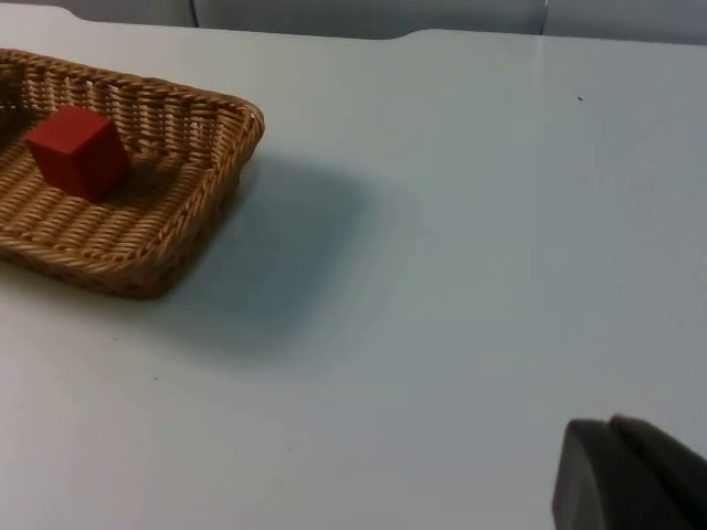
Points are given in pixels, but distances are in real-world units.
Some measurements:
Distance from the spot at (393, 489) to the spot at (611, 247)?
~10.5 inches
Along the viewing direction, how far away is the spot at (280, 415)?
~17.1 inches
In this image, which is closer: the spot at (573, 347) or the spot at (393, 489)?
the spot at (393, 489)
